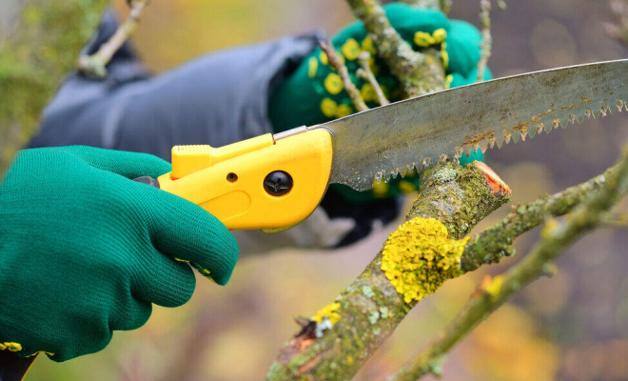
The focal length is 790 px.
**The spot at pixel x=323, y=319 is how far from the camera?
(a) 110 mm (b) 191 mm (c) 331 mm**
(c)

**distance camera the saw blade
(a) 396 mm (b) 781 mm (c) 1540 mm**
(a)

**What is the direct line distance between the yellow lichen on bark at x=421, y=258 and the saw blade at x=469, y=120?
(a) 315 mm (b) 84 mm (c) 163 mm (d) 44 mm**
(b)

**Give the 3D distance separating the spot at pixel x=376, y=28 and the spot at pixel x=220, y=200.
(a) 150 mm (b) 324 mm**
(a)

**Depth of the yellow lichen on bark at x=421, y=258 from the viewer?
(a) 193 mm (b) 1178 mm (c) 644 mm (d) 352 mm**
(d)

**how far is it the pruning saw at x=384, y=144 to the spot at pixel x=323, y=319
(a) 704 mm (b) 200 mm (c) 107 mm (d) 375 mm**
(c)

